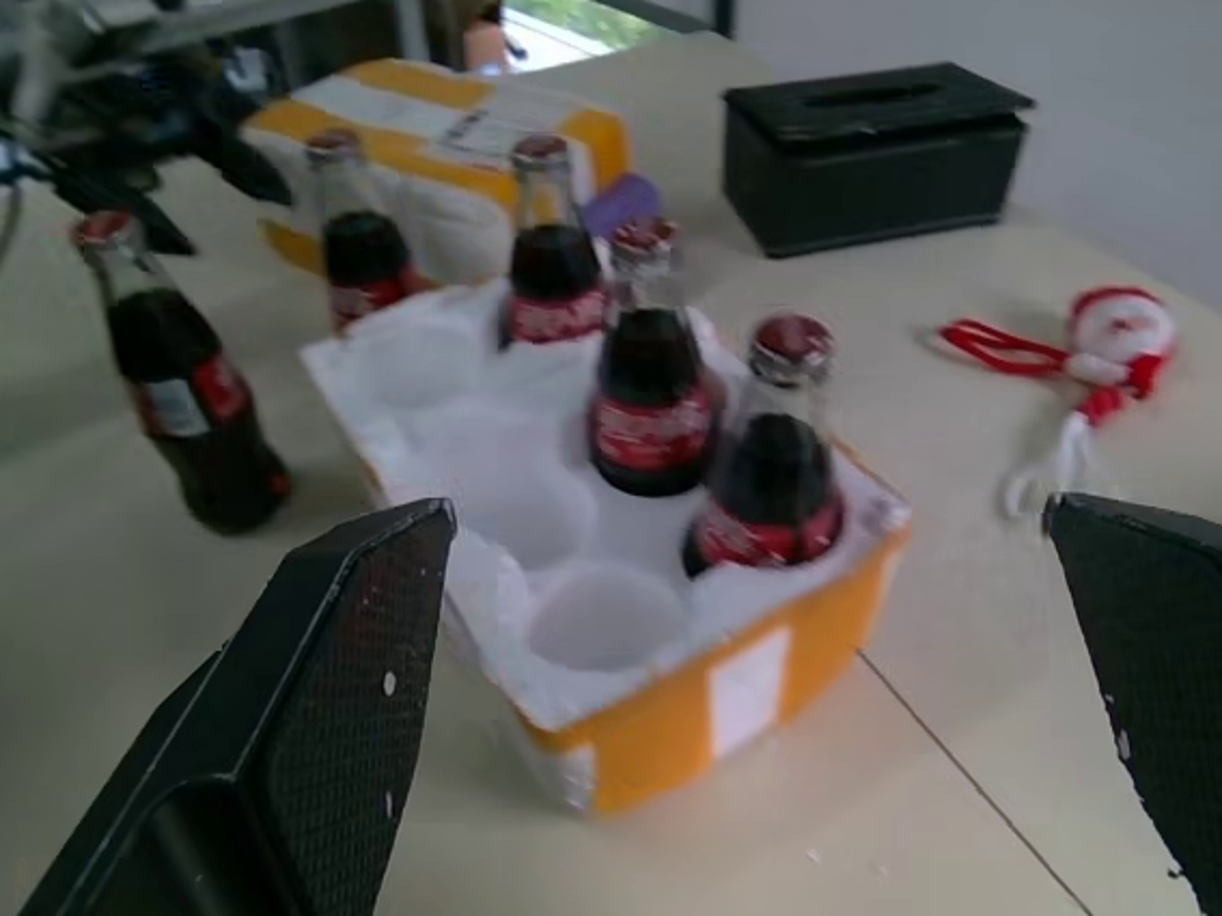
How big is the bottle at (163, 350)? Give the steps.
Physical span ≈ 16.7 cm
Opposite edges: (87, 216), (260, 522)
Span in pixels = sqrt((260 - 87)^2 + (522 - 216)^2) = 352 px
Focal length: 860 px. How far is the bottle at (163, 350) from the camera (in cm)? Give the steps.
Depth = focal length * physical span / span in pixels = 860 * 16.7 / 352 = 40.8 cm
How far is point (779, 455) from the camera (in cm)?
29.8
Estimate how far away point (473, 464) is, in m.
0.371
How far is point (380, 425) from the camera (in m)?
0.382
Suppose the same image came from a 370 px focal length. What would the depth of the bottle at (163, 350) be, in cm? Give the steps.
Depth = focal length * physical span / span in pixels = 370 * 16.7 / 352 = 17.6 cm
